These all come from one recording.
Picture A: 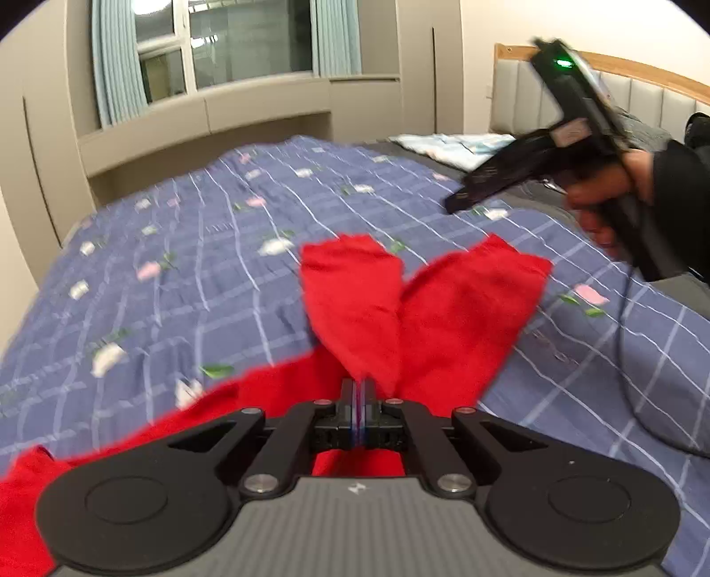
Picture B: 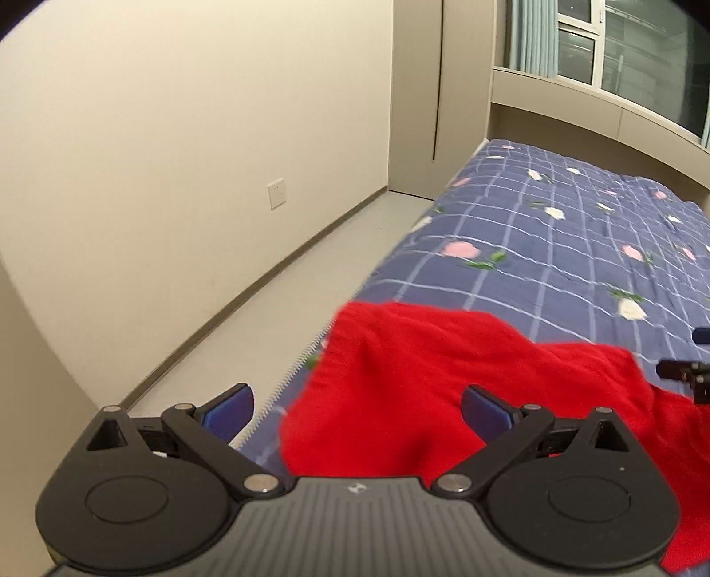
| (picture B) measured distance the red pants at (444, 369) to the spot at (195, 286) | 89.5 cm. |
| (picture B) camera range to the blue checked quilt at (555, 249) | 39.9 cm. |
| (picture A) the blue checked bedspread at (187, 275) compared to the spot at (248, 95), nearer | The blue checked bedspread at (187, 275). |
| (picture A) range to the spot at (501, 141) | 103.1 cm. |
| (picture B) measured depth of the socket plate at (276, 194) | 109.1 cm. |
